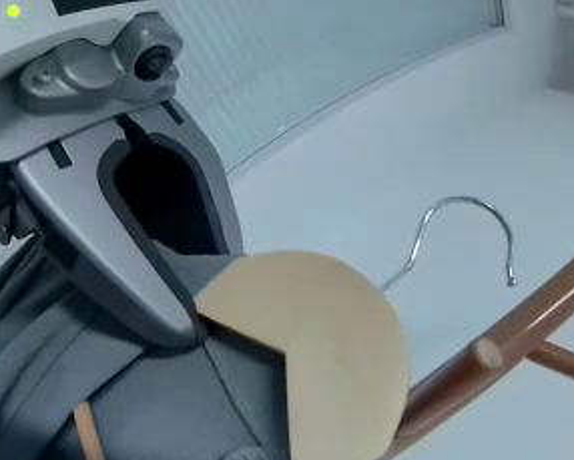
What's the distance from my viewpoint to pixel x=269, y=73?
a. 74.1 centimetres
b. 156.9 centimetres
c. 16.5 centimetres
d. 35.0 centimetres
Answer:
a
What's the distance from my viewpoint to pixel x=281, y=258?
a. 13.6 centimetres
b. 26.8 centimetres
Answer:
a
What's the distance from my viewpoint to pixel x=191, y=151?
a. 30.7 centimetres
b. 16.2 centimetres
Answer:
b
